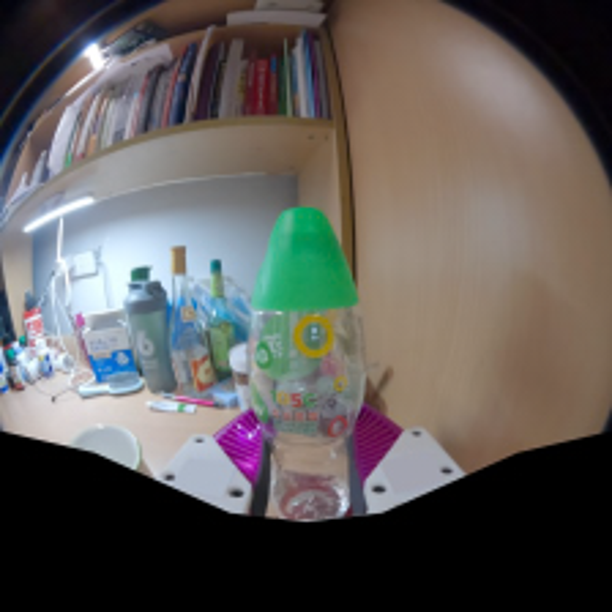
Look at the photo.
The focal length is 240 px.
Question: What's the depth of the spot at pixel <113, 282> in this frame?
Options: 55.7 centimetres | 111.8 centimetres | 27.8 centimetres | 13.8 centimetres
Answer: 55.7 centimetres

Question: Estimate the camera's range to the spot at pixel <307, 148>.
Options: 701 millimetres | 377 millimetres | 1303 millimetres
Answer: 377 millimetres

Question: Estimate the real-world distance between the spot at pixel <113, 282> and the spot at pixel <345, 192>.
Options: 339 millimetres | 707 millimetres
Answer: 707 millimetres

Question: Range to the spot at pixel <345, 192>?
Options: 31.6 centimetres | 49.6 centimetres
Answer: 31.6 centimetres

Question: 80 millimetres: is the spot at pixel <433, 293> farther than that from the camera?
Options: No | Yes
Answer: Yes

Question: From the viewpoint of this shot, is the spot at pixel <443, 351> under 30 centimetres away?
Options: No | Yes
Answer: Yes

